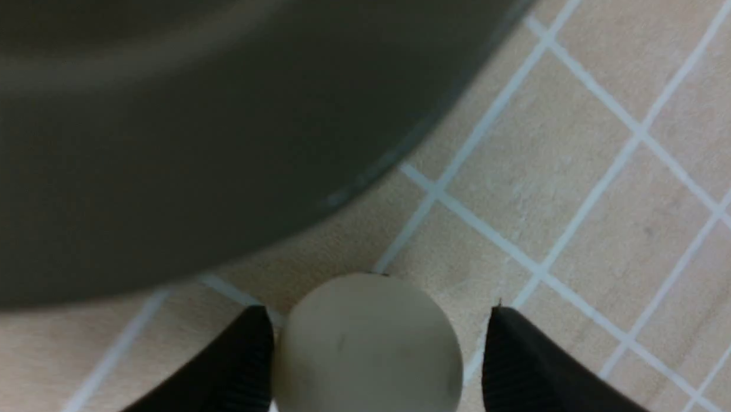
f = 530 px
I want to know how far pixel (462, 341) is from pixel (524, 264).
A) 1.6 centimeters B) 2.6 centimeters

B

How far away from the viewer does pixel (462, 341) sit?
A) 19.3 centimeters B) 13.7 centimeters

B

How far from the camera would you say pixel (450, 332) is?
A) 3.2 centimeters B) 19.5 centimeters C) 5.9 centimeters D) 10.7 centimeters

D

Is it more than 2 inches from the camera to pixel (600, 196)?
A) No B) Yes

B

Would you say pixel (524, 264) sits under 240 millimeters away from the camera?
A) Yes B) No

A

